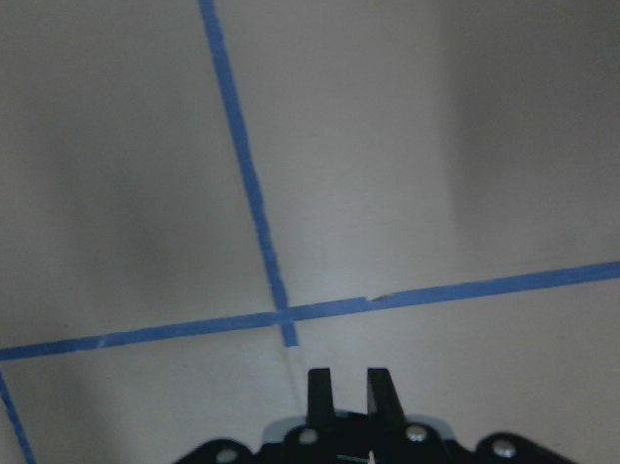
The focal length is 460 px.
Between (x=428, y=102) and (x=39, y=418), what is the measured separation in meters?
0.366

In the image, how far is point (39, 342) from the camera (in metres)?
0.341

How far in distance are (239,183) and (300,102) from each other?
61 millimetres

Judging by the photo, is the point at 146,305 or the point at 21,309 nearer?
the point at 146,305

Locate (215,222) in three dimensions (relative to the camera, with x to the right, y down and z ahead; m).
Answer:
(-0.059, -0.006, 0.292)

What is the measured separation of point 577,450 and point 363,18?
29.0 centimetres

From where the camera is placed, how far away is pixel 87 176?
30.1cm

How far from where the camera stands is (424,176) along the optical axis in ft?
0.861

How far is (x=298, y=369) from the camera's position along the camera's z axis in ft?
1.006

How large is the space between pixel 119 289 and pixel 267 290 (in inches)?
4.12

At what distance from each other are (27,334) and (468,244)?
1.039ft

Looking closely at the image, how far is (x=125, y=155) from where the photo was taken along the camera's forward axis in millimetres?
292

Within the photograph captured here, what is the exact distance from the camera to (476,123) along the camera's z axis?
0.823ft

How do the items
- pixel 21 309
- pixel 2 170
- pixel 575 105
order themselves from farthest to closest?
pixel 21 309 → pixel 2 170 → pixel 575 105

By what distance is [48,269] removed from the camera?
324 mm

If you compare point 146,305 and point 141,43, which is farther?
point 146,305

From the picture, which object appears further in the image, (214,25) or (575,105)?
(214,25)

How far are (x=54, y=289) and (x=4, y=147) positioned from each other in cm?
10.1

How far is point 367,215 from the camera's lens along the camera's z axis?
274 millimetres

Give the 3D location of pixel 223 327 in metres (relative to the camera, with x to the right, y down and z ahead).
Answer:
(-0.058, 0.064, 0.309)

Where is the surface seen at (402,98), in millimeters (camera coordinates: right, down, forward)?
(51, -74, 255)

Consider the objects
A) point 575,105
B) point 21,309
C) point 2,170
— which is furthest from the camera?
point 21,309

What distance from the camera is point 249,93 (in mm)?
269
